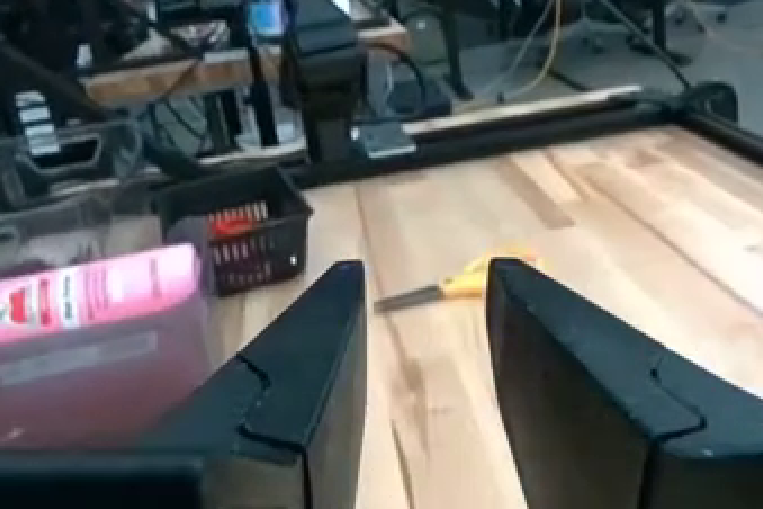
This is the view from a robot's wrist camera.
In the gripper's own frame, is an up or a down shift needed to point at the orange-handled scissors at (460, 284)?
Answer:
Down.
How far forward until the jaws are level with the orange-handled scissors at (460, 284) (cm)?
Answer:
36.8 centimeters.
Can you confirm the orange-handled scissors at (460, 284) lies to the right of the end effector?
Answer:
Yes.
